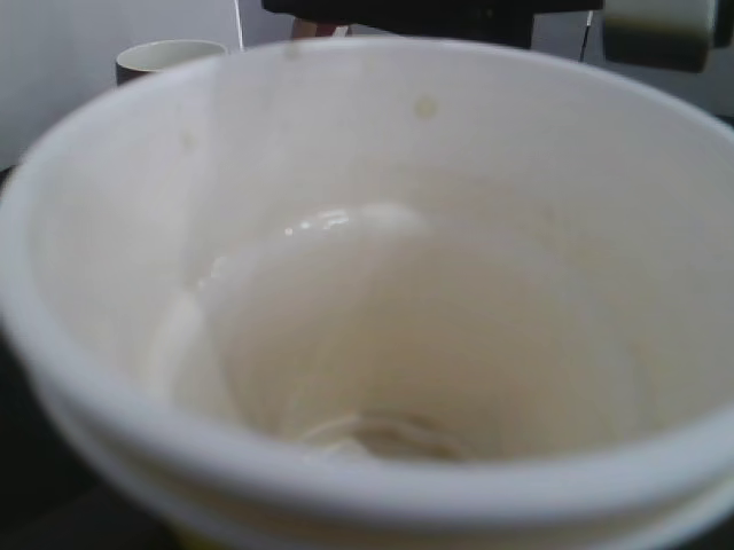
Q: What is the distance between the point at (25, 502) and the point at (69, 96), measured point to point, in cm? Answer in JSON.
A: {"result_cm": 37.4}
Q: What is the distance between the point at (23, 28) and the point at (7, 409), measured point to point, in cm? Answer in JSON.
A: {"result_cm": 32.3}
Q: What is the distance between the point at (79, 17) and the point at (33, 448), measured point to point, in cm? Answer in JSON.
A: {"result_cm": 38.8}
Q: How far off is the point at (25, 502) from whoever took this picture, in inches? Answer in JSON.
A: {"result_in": 8.3}
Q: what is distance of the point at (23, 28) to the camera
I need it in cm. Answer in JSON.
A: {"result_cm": 43.4}
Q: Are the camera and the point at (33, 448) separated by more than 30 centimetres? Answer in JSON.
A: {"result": false}
